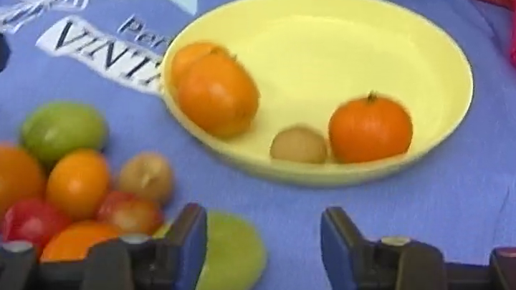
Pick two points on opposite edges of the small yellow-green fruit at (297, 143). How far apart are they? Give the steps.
True size ≈ 2.8 cm
Endpoints: (272, 140), (329, 147)
Size in pixels = √((329 − 272)² + (147 − 140)²) = 57 px
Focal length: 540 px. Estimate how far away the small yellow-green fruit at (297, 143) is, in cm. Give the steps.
Distance from the camera = focal length × true size ÷ size in pixels = 540 × 2.8 ÷ 57 = 26.5 cm
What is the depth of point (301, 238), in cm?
22.7
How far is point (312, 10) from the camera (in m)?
0.387
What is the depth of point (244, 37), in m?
0.364
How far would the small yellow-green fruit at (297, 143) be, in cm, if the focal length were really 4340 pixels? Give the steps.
Distance from the camera = focal length × true size ÷ size in pixels = 4340 × 2.8 ÷ 57 = 213.2 cm
